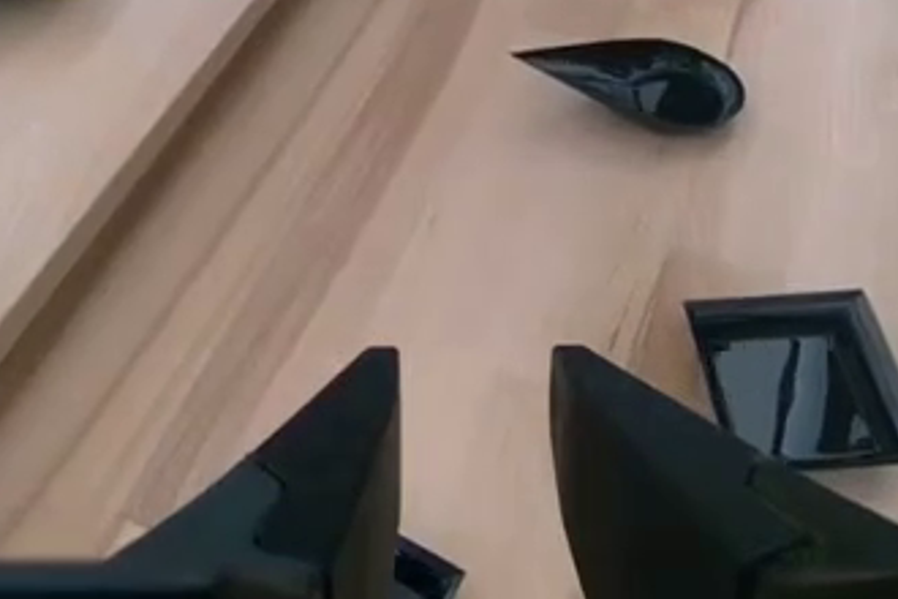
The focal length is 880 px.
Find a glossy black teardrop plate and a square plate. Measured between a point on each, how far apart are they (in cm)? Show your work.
Glossy black teardrop plate: pixel (651, 80), depth ~ 35.7 cm
Square plate: pixel (809, 393), depth ~ 28.8 cm
Gap across the image ~ 11.9 cm
Depth gap = 35.7 - 28.8 = 6.9 cm
Distance = sqrt(gap across the image**2 + depth gap**2) = sqrt(11.9**2 + 6.9**2) = 13.8 cm
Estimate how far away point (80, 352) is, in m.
0.312
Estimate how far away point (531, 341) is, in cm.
31.0
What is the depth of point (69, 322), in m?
0.319
